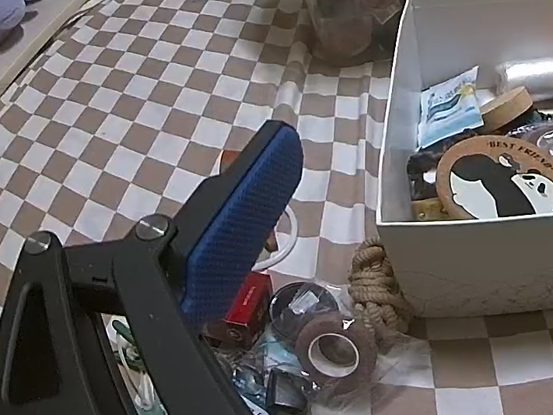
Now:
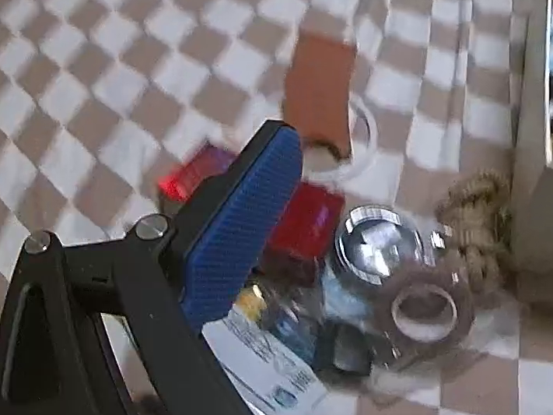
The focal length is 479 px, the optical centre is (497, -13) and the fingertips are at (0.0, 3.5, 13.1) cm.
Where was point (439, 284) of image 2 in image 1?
[338, 331]
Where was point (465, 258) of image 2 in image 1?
[366, 310]
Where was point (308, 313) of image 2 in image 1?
[250, 365]
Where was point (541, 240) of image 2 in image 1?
[422, 288]
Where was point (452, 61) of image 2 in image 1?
[354, 151]
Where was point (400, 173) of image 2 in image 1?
[318, 251]
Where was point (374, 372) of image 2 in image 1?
[313, 408]
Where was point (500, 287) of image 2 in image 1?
[403, 330]
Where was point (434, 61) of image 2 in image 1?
[339, 154]
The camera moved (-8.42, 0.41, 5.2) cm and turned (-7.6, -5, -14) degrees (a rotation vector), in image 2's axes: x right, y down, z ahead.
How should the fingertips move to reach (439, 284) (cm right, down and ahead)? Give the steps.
Match in image 1: (338, 331)
Lens distortion: too large to triangulate
Depth by eye ≈ 19.0 cm
Right of the camera ≈ -2.7 cm
Down from the camera ≈ 13.8 cm
From the fingertips = (right, down, depth) - fingertips = (-2.7, 13.8, 19.0) - (0.0, 3.5, 13.1) = (-2.7, 10.3, 5.9) cm
Is that point where the fingertips would close? no
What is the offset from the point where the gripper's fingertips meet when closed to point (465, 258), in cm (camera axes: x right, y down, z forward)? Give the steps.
Match in image 1: (366, 310)
Lens distortion: too large to triangulate
Depth by eye ≈ 22.0 cm
Right of the camera ≈ -1.7 cm
Down from the camera ≈ 14.1 cm
From the fingertips = (right, down, depth) - fingertips = (-1.7, 14.1, 22.0) - (0.0, 3.5, 13.1) = (-1.7, 10.6, 8.9) cm
Is that point where the fingertips would close? no
